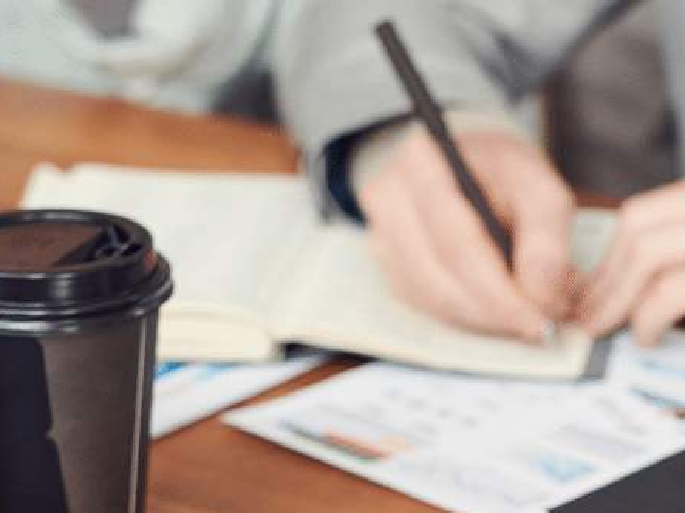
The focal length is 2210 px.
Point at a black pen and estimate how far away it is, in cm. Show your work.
Location: (443, 138)
Opposite edges: (381, 23), (514, 264)
Apparent span = √((514 - 381)² + (264 - 23)²) = 275 px
Actual span ≈ 12.7 cm
Depth = focal length × actual span / apparent span = 2210 × 12.7 / 275 = 102.1 cm
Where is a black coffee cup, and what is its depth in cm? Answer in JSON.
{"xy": [51, 385], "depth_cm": 75.3}
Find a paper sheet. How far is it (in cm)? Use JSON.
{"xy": [517, 427], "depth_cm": 92.8}
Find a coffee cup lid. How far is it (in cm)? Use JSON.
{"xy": [42, 271], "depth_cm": 74.2}
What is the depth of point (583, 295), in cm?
103.7
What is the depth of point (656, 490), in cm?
84.0
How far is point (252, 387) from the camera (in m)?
0.953
